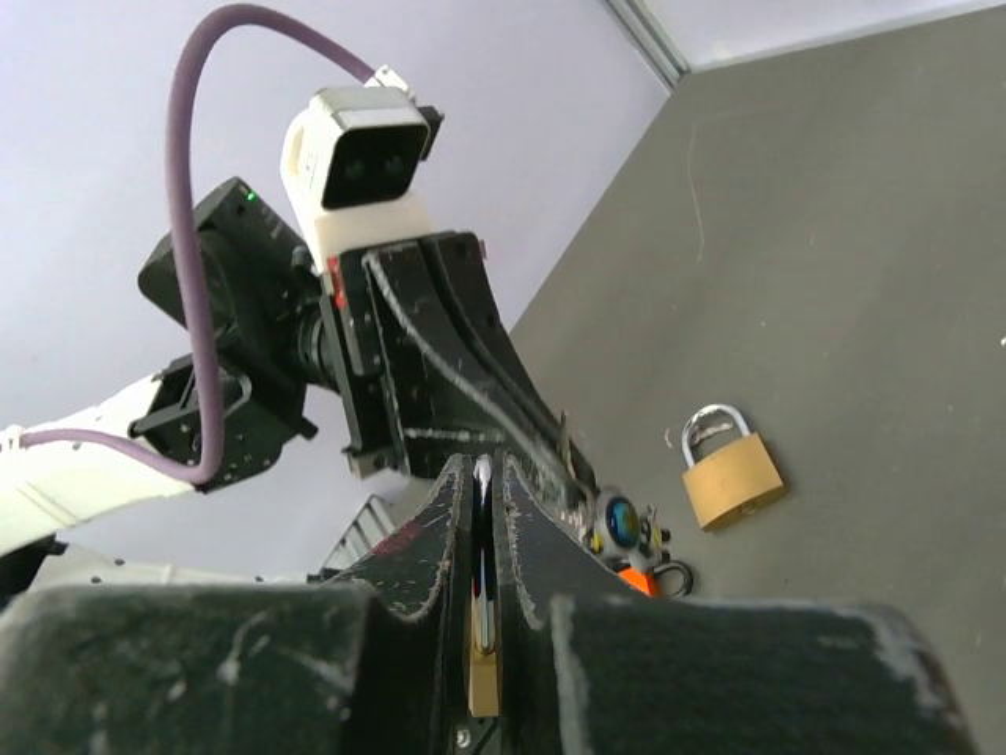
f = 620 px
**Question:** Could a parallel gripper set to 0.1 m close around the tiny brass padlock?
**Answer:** yes

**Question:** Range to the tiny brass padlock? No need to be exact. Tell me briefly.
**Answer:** Maybe 0.44 m.

